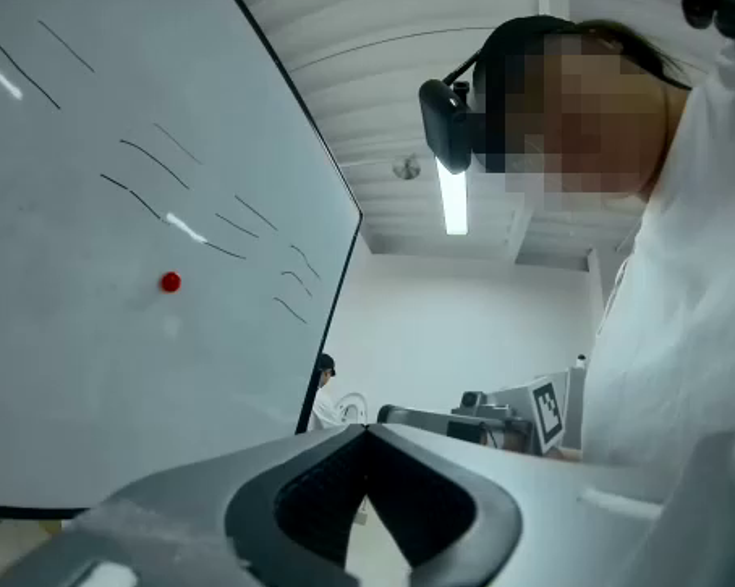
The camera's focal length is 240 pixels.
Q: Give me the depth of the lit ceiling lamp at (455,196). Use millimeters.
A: 1719 mm
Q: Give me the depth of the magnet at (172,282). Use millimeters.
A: 295 mm
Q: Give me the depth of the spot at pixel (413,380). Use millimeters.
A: 2339 mm
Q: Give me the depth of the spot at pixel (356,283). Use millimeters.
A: 3040 mm
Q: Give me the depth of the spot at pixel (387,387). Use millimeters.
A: 2359 mm
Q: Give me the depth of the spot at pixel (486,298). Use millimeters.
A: 2594 mm
